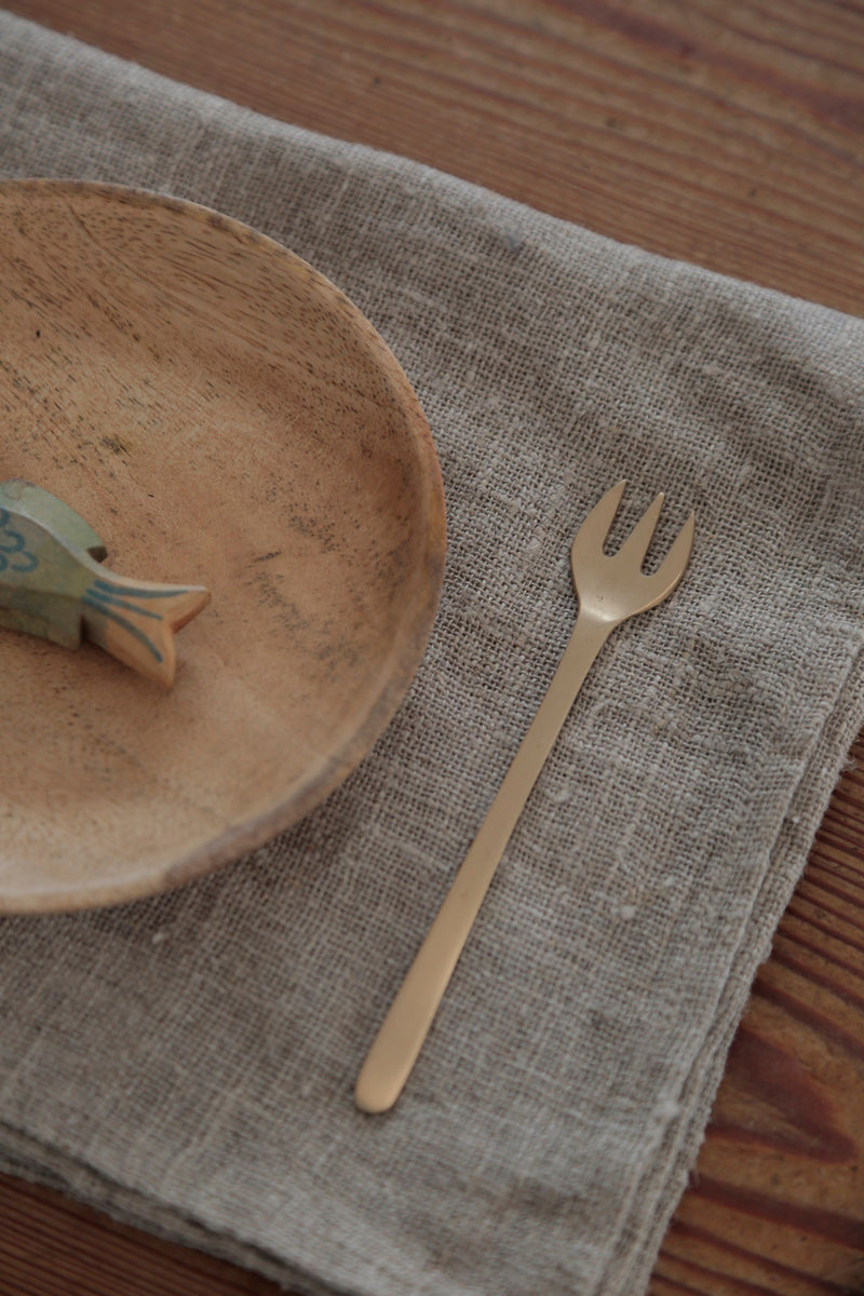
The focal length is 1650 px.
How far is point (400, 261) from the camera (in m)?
0.352
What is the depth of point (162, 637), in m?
0.296
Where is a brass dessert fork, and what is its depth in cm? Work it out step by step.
Position in the image: (473, 880)
Edges: (364, 1108), (660, 497)
Span in the image = √((660 - 364)² + (1108 - 497)²) = 679 px
Physical span ≈ 12.8 cm
Distance = focal length × physical span / span in the image = 1650 × 12.8 / 679 = 31.1 cm
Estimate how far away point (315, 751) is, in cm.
28.8
